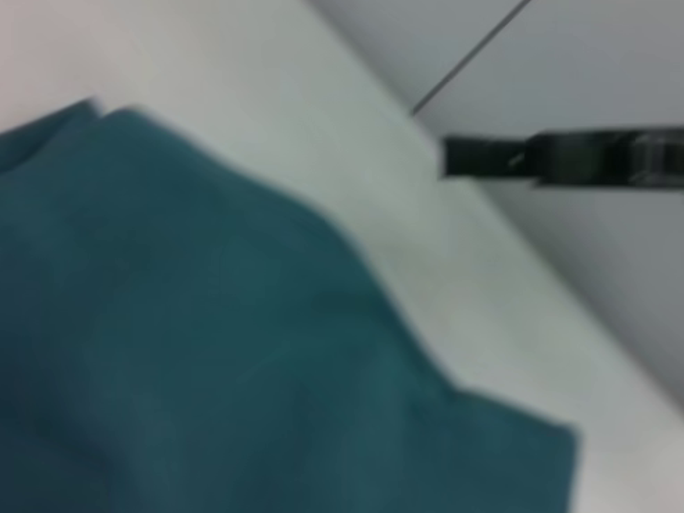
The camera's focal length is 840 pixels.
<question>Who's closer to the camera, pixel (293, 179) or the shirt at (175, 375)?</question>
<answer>The shirt at (175, 375).</answer>
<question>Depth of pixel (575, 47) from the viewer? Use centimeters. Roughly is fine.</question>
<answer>Around 73 centimeters.</answer>
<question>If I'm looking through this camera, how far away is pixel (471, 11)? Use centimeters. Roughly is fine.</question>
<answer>Around 76 centimeters.</answer>
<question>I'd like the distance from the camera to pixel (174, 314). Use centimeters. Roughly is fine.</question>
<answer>Around 31 centimeters.</answer>
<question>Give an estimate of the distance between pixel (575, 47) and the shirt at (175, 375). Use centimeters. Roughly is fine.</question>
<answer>Around 56 centimeters.</answer>
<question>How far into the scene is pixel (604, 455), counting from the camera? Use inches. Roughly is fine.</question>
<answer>Around 21 inches.</answer>
